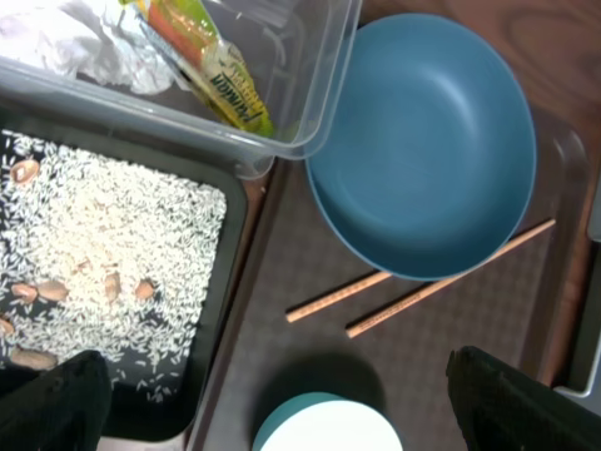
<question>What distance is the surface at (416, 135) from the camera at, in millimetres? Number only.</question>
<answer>363</answer>
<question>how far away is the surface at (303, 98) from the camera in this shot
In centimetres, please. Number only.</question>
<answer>28.5</answer>
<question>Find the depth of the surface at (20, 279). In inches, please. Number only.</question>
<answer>10.4</answer>
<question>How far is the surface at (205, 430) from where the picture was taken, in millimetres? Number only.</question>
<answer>303</answer>
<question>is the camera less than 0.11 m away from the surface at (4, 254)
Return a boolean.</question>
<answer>False</answer>
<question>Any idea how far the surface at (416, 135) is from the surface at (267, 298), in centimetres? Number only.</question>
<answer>19.1</answer>
